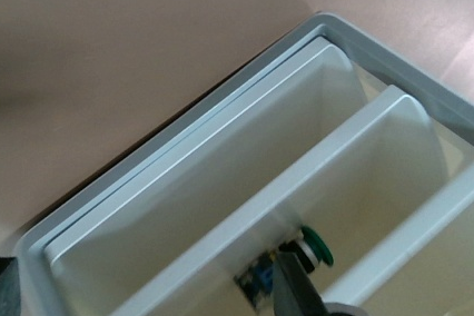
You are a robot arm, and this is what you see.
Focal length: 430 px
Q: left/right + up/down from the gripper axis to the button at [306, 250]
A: 0.119 m right, 0.079 m down
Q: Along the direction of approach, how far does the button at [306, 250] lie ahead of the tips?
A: about 0.187 m
